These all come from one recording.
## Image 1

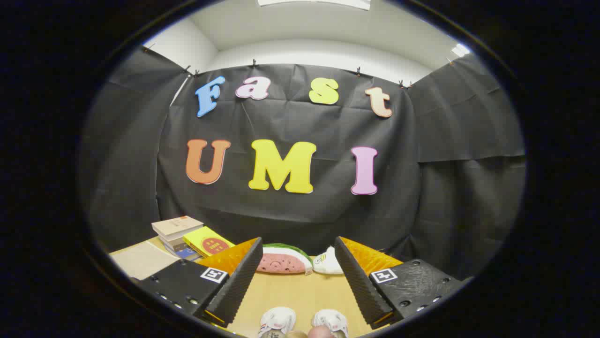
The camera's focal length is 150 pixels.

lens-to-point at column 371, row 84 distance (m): 0.841
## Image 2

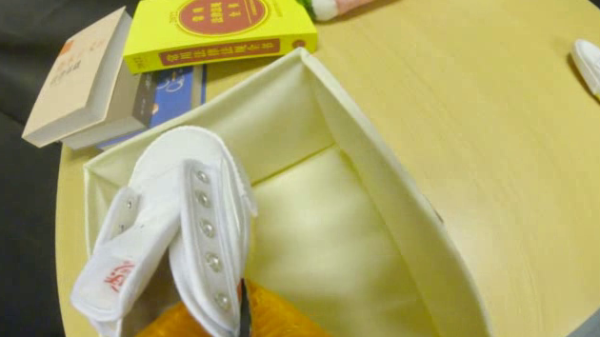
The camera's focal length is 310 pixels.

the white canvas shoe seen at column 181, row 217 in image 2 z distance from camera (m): 0.121
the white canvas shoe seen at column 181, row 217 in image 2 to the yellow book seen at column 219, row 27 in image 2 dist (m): 0.344
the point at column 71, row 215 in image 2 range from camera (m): 0.400
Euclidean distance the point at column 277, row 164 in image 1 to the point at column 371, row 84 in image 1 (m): 0.937
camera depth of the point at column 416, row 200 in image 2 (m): 0.143
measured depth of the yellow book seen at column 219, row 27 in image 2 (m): 0.360
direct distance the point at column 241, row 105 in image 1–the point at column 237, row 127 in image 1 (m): 0.178
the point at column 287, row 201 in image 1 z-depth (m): 0.779
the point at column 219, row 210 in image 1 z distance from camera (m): 0.745
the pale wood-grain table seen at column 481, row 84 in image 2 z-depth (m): 0.324
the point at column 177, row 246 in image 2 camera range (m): 0.117
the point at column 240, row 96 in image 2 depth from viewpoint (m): 0.196
